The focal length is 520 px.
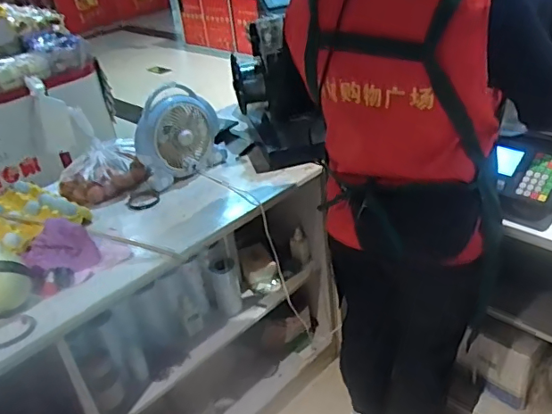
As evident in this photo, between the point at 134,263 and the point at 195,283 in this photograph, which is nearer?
the point at 134,263

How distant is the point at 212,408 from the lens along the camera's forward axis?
150.7cm

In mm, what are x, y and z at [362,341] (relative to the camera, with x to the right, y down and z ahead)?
(238, 370, 1408)

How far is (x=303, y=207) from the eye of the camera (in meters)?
1.525

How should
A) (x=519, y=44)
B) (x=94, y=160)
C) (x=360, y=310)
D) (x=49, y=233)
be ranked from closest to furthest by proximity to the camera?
(x=519, y=44) < (x=49, y=233) < (x=94, y=160) < (x=360, y=310)

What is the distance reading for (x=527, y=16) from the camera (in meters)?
0.794

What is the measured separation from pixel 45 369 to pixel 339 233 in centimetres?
64.8

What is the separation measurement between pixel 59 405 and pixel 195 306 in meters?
0.412

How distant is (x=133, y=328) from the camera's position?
122.9 centimetres

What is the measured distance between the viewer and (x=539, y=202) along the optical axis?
1111 mm

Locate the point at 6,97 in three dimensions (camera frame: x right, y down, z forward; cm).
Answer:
(-82.0, -33.2, 162.8)

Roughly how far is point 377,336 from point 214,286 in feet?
1.520

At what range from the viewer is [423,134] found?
2.966ft

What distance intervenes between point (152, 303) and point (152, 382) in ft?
0.637

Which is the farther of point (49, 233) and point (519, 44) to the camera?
point (49, 233)

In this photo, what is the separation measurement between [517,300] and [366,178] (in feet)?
2.365

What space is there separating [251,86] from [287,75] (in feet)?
0.490

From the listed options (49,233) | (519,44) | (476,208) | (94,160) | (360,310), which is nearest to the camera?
(519,44)

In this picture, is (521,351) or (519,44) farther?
(521,351)

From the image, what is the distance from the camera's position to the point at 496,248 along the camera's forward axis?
1.059 metres

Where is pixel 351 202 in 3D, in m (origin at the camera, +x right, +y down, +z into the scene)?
(0.154, -0.008, 1.047)

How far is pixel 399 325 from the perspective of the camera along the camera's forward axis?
129.5 cm

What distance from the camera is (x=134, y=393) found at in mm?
1237
